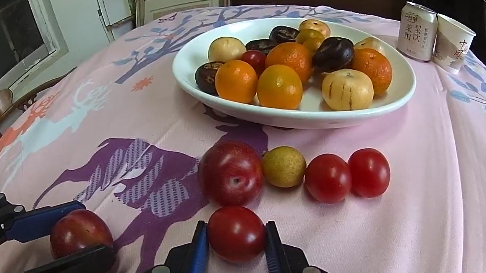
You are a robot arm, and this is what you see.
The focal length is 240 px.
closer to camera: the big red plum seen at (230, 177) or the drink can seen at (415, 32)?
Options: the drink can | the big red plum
the big red plum
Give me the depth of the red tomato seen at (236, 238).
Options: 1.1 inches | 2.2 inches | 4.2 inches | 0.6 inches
4.2 inches
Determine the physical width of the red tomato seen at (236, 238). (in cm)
2.9 centimetres
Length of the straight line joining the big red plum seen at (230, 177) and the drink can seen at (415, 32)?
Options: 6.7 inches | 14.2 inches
14.2 inches
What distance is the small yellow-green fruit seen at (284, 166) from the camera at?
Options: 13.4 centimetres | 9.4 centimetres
13.4 centimetres
